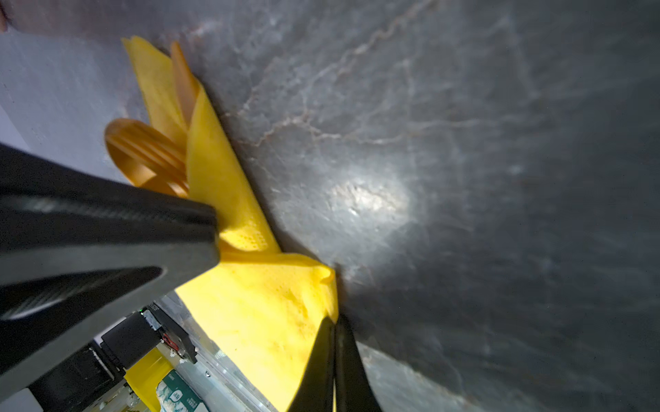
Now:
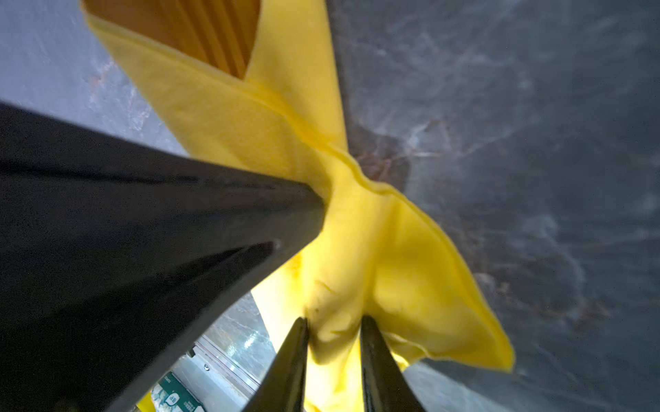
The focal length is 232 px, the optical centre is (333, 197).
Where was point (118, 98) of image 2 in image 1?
hidden
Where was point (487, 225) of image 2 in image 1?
[403, 334]
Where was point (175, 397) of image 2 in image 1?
[179, 393]
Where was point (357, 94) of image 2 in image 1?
[313, 234]
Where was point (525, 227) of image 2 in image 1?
[425, 342]
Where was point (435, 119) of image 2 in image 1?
[363, 265]
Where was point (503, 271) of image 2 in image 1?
[417, 363]
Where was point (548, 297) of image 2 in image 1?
[445, 386]
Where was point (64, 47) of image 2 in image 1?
[82, 116]
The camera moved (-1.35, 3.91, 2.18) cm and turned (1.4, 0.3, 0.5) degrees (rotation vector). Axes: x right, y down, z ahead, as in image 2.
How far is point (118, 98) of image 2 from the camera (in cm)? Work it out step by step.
Same point in image 1: hidden, so can't triangulate
Estimated depth: about 13.4 cm
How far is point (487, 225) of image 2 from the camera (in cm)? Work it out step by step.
Same point in image 1: (403, 334)
Lens distortion: small, but non-square pixels can throw off triangulation
Estimated depth: about 5.6 cm
